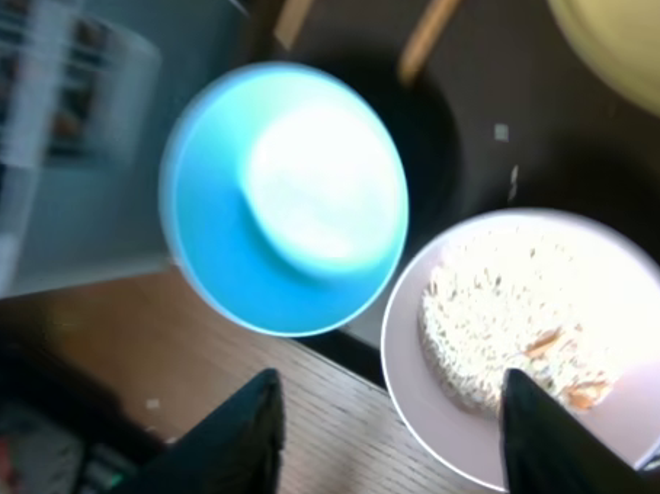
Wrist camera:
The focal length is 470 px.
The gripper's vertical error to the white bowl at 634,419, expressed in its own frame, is 0.09 m down.
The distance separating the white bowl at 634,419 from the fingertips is 0.17 m.
